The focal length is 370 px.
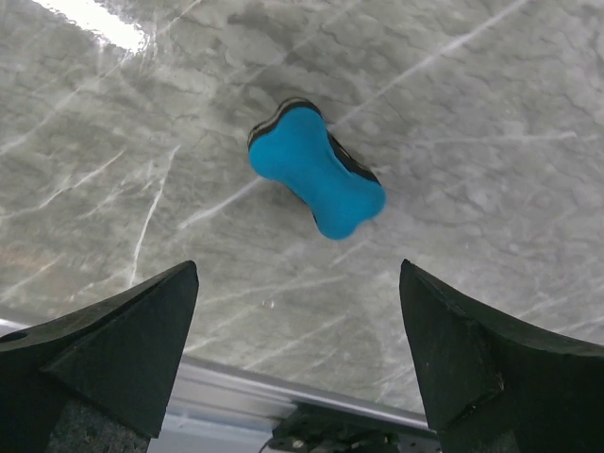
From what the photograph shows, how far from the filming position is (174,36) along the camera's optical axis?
15.1 centimetres

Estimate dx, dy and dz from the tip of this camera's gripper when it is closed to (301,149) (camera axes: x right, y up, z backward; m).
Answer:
(0.002, 0.052, -0.017)

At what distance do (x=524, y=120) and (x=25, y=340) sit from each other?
0.224 m

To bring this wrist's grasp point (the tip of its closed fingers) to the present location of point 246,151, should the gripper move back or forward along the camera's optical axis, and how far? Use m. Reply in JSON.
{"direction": "forward", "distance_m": 0.035}

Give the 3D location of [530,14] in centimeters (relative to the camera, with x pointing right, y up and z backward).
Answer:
(9.9, 9.4, -16.4)

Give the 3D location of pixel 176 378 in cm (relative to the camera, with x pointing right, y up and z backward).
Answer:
(-10.2, -11.9, -28.4)

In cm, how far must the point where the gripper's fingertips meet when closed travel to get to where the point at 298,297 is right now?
10.6

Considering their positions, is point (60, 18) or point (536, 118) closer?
point (60, 18)

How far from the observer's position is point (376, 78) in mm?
172

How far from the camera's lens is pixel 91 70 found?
153mm

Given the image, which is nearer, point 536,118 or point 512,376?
point 512,376

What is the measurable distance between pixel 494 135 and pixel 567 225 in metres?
0.101

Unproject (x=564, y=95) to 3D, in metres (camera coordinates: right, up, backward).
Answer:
(0.132, 0.067, -0.190)

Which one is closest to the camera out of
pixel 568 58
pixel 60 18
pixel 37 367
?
pixel 37 367

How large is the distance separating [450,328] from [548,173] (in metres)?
0.173

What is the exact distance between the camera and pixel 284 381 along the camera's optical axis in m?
0.308

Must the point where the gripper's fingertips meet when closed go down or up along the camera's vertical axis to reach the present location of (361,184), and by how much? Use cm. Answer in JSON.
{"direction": "up", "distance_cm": 3.8}

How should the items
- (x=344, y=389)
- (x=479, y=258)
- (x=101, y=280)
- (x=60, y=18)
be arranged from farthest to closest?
(x=344, y=389) > (x=479, y=258) > (x=101, y=280) > (x=60, y=18)

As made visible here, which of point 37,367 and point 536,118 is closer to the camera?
point 37,367

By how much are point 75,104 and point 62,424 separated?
0.454 feet

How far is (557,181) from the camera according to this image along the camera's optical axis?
223 millimetres

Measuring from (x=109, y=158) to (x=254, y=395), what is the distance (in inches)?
8.99

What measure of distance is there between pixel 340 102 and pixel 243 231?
0.292 ft

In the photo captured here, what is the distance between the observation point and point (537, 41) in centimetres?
17.2

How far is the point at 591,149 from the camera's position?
0.698 feet

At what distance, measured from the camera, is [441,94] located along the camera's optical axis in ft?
0.594

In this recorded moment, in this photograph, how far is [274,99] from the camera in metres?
0.171
